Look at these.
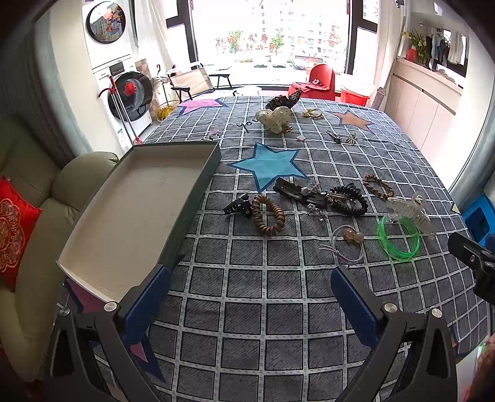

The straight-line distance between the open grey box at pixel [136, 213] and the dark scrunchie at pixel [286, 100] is 0.440 meters.
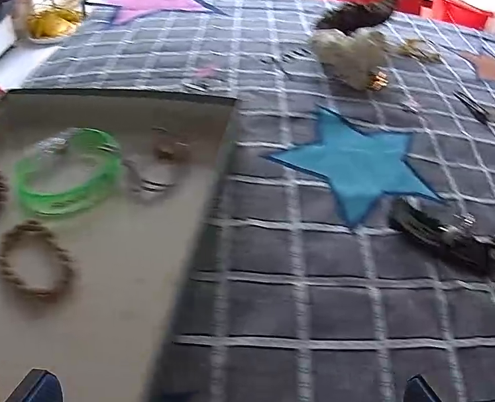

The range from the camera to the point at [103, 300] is 0.208 meters.
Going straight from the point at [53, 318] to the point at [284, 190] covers 0.167 meters.
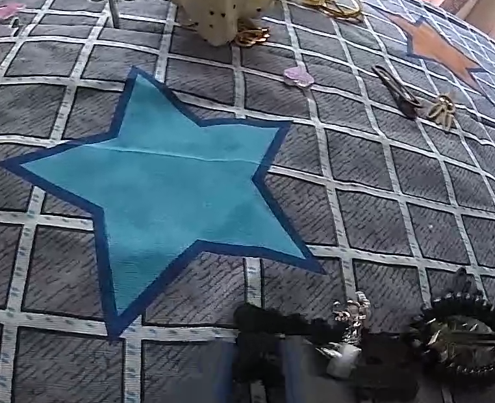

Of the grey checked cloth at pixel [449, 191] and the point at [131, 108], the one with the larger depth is the grey checked cloth at pixel [449, 191].
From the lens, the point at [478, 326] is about 0.150 meters away.
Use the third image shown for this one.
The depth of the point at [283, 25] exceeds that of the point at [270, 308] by 0.138 meters.
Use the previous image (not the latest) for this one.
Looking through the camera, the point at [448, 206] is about 0.275 meters away.
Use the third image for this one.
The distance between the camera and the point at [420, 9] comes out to 0.441 meters.
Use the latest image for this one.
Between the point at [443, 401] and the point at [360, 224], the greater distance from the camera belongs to the point at [360, 224].
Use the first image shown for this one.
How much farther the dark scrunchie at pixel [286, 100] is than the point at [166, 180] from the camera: 0.128 meters.
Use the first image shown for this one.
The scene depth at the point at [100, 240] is 0.238 meters.
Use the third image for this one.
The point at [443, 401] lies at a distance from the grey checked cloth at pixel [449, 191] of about 0.129 meters.
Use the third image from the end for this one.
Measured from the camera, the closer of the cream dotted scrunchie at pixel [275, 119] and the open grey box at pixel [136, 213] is the open grey box.
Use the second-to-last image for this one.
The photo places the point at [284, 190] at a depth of 0.275 meters.
